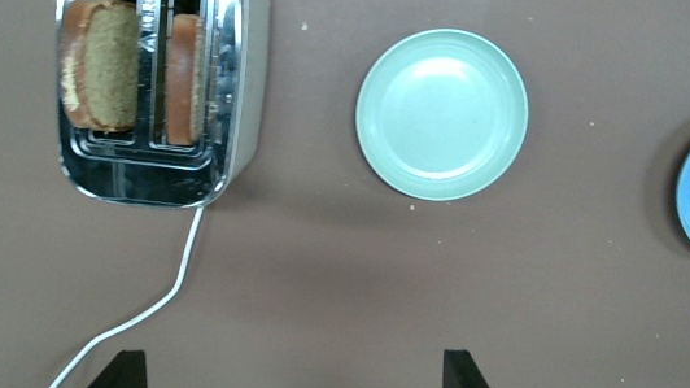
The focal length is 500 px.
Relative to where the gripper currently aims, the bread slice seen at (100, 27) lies 7 in left and 6 in up.
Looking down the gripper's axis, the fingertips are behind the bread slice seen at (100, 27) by 9 in.
